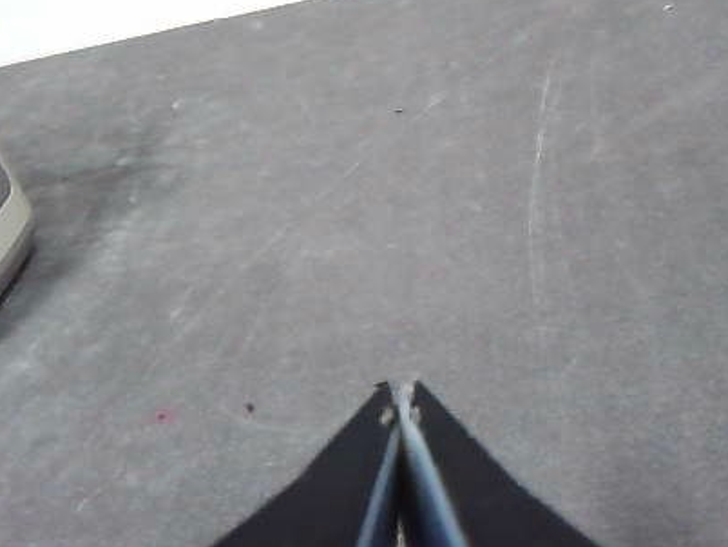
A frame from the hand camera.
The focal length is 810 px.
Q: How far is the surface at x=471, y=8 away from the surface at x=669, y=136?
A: 10.8 in
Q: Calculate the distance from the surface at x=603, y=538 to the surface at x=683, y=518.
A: 0.9 in
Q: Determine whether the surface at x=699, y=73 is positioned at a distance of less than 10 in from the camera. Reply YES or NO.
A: NO
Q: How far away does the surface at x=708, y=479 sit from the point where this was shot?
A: 9.7 in
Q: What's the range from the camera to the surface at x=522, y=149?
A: 17.0 in
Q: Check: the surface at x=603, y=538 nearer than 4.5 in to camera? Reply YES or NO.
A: NO
